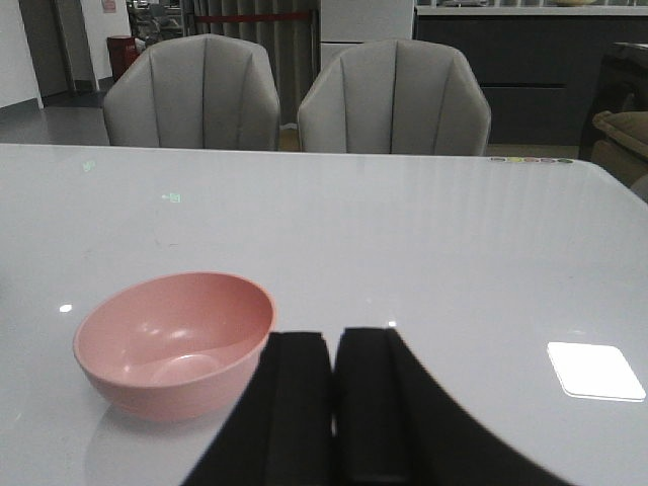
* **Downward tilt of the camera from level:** 27 deg
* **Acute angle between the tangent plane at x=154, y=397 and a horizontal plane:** 77 deg
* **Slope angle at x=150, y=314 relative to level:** 45 deg
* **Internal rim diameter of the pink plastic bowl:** 12.6 cm
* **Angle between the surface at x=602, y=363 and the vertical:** 90 deg
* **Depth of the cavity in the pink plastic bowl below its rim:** 5.0 cm
